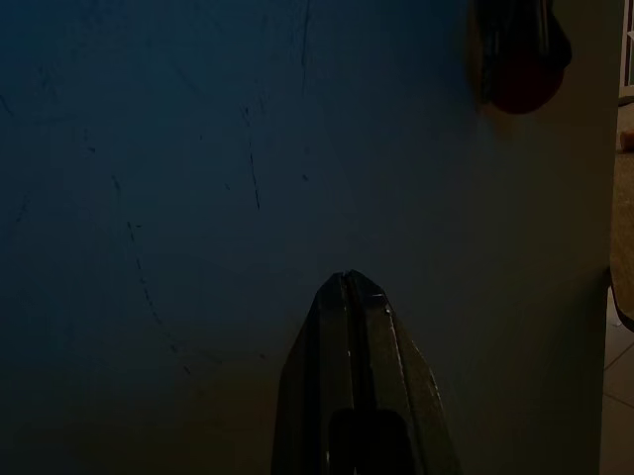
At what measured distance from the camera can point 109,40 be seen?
4.79 inches

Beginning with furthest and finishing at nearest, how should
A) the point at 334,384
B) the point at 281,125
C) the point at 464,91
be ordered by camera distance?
the point at 464,91, the point at 281,125, the point at 334,384

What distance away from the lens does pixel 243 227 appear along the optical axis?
5.95 inches

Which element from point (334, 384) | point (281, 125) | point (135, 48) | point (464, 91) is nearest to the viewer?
point (334, 384)

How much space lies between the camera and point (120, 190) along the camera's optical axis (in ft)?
0.42

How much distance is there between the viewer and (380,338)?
0.08 m

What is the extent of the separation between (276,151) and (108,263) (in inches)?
2.85

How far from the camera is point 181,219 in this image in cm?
13.9

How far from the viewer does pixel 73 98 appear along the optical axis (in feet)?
0.39

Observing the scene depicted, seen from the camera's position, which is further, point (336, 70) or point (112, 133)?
point (336, 70)

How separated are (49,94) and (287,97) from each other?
0.08 m

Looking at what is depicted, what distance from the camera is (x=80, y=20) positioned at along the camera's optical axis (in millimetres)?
117

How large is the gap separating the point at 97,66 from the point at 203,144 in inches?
1.54

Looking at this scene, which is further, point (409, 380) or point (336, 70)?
point (336, 70)

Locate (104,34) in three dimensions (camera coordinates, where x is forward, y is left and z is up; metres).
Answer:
(0.121, 0.065, 0.063)

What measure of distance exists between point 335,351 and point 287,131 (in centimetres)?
10.4

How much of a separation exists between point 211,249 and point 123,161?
0.137 feet

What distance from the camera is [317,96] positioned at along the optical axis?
163 mm

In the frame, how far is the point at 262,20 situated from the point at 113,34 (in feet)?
0.17

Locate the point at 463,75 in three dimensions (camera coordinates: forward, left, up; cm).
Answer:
(21.1, -7.9, 8.7)

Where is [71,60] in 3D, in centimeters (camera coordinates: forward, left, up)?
(11.7, 7.3, 5.3)

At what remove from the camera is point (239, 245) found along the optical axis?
151 mm

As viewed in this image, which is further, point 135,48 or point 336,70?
point 336,70
